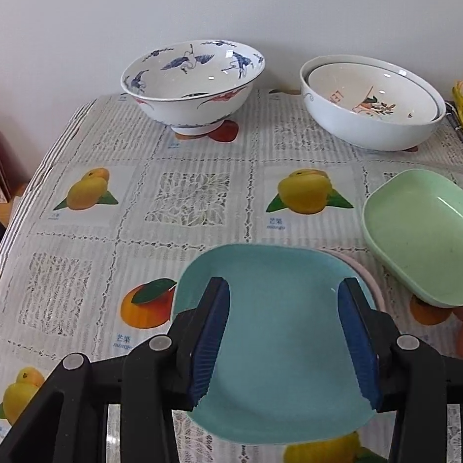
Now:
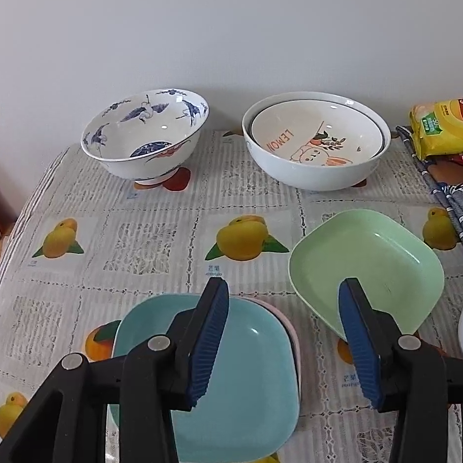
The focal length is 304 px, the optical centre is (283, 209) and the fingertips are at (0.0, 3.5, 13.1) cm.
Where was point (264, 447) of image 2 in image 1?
[341, 421]
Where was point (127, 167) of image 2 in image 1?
[175, 109]
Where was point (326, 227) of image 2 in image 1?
[393, 184]
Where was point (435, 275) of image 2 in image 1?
out of view
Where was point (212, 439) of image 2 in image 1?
[285, 415]
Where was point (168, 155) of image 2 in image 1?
[225, 99]
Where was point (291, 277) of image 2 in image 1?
[365, 231]
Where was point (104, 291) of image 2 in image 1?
[144, 244]
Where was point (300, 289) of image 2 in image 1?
[372, 244]
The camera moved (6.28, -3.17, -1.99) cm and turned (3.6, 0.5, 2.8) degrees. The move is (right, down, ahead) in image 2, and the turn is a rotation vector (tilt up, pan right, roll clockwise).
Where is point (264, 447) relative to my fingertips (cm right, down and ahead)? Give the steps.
Match in image 1: (341, 421)
Lens distortion: too large to triangulate
Depth ≈ 17.2 cm
Right of the camera ≈ -1.4 cm
Down from the camera ≈ 17.5 cm
From the fingertips = (right, down, depth) − fingertips = (-1.4, 17.5, 17.2) − (0.0, 3.5, 13.1) = (-1.4, 14.0, 4.1) cm
Between the fingers? no
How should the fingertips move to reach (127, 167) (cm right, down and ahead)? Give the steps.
Match in image 1: (175, 109)
Lens distortion: too large to triangulate
Depth ≈ 31.3 cm
Right of the camera ≈ -17.9 cm
Down from the camera ≈ -4.8 cm
From the fingertips = (right, down, depth) − fingertips = (-17.9, -4.8, 31.3) − (0.0, 3.5, 13.1) = (-17.9, -8.3, 18.2) cm
Between the fingers? no
